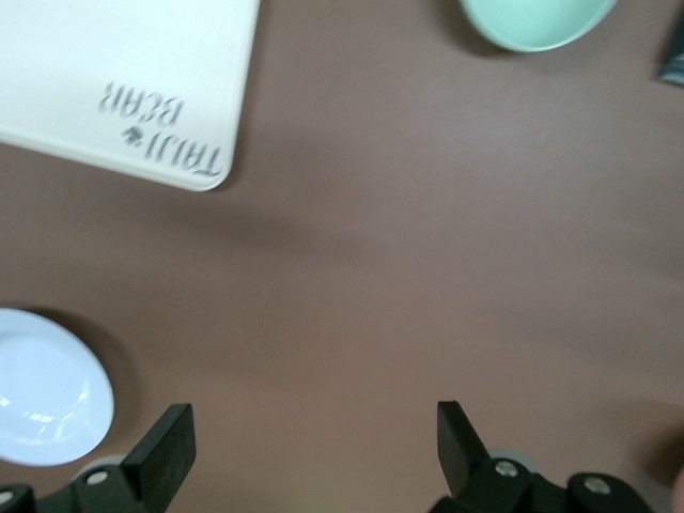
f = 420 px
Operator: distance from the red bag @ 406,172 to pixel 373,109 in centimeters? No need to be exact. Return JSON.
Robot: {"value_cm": null}
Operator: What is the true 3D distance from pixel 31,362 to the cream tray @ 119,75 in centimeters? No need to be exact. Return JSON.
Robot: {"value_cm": 38}
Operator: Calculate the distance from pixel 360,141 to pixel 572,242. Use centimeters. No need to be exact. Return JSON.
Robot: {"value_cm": 25}
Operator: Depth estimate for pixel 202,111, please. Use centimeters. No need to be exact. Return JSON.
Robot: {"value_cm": 42}
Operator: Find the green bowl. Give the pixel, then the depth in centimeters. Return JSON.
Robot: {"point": [533, 22], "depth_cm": 37}
